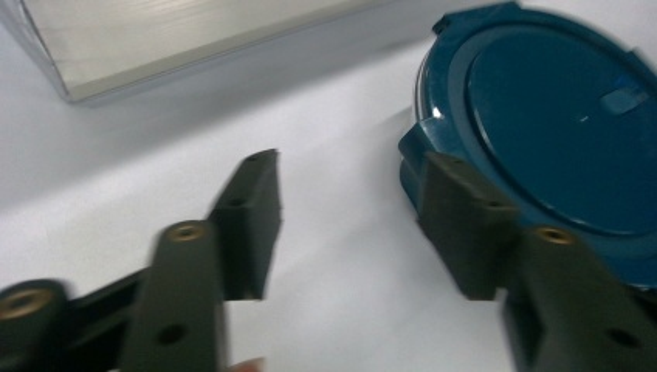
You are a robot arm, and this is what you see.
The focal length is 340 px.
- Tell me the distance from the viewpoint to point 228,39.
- 204 millimetres
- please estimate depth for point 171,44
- 193 millimetres
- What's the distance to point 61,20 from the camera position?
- 185 millimetres
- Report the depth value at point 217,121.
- 193 millimetres
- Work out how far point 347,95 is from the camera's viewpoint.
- 219 millimetres
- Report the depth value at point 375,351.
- 158 millimetres
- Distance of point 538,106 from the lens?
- 152 millimetres
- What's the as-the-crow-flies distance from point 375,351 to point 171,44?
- 199 millimetres
